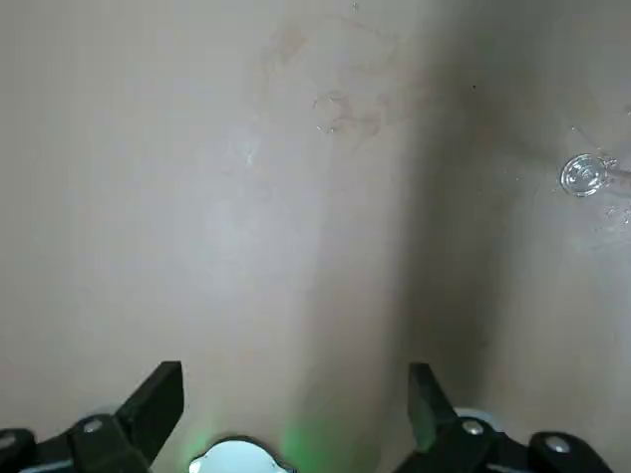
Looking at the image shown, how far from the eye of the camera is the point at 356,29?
0.510 m

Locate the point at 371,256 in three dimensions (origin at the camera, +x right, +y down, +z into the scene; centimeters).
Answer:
(8.5, 3.1, 59.3)

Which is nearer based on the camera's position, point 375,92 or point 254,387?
point 375,92

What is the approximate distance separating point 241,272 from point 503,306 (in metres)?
0.416

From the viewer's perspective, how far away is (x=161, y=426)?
0.130 metres

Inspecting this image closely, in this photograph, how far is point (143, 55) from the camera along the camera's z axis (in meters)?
0.537

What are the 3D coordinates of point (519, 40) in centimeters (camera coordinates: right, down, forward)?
(26.5, -25.5, 50.0)

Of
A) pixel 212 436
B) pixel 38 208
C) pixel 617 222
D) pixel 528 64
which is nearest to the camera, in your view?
pixel 528 64

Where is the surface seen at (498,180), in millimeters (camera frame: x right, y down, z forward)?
(262, -80, 550)

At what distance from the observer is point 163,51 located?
1.751ft

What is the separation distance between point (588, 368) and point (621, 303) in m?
0.121

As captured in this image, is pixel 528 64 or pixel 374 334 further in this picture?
pixel 374 334

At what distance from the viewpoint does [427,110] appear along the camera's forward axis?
0.531m

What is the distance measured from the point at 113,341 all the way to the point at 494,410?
671 millimetres

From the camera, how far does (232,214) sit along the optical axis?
1.937 ft

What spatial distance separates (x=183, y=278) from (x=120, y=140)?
229 millimetres

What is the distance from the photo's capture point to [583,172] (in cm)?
53.8

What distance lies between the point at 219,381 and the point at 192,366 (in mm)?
54

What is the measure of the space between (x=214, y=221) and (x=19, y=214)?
31.7 centimetres

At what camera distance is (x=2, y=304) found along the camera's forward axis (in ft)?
2.172

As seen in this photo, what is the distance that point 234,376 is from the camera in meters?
0.669

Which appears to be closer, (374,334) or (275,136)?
(275,136)

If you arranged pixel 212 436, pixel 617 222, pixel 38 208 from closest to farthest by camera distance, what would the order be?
pixel 617 222
pixel 38 208
pixel 212 436
